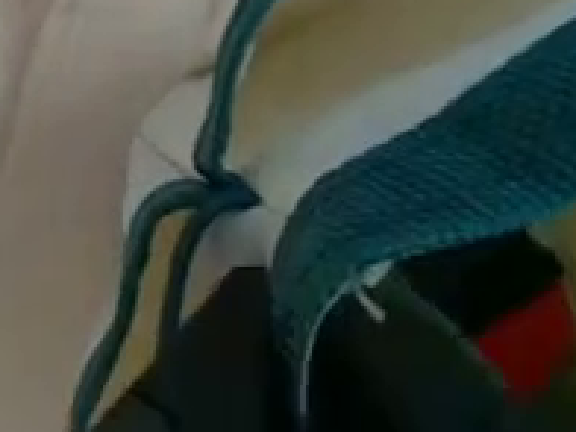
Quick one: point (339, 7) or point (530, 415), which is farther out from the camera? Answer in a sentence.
Between point (530, 415) and point (339, 7), the one lying at greater depth is point (339, 7).

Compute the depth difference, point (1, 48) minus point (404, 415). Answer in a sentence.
From the camera, point (1, 48) is more distant than point (404, 415) by 12.9 cm.

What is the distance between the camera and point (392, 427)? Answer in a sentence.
The depth of point (392, 427) is 7.1 cm.

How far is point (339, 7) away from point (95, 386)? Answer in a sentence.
Point (339, 7) and point (95, 386) sit about 9.8 cm from each other.

